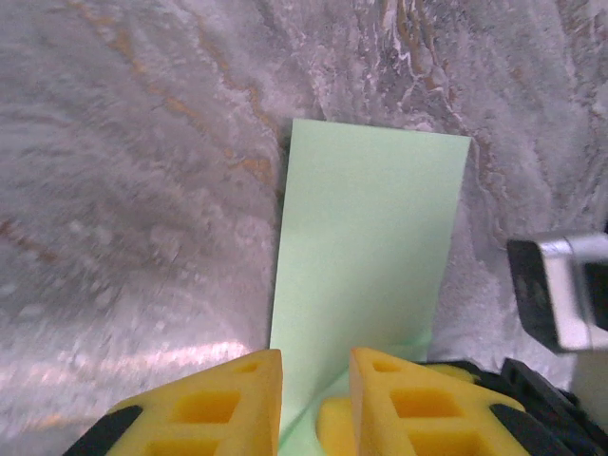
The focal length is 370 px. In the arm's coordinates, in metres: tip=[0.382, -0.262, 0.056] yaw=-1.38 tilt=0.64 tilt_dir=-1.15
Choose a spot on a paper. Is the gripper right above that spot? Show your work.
Paper: pixel (372, 192)
Where the gripper would land: (243, 304)
Gap right in the image ≈ 0.055 m
Gap up in the image ≈ 0.031 m
Image right, in the arm's axes = (cos(yaw), sin(yaw)) = (cos(-1.38), sin(-1.38)) = (0.190, -0.982)
Image up, in the arm's axes = (-sin(yaw), cos(yaw)) = (0.982, 0.190)
Move = gap right · image right + gap up · image up = 0.055 · (0.190, -0.982) + 0.031 · (0.982, 0.190) = (0.041, -0.048) m
Goal = tip + move = (0.382, -0.262) + (0.041, -0.048) = (0.423, -0.310) m
Distance to move = √(0.041² + (-0.048)²) = 0.063 m
Lined up (within 0.02 m)? 0.063 ≥ 0.02, so no
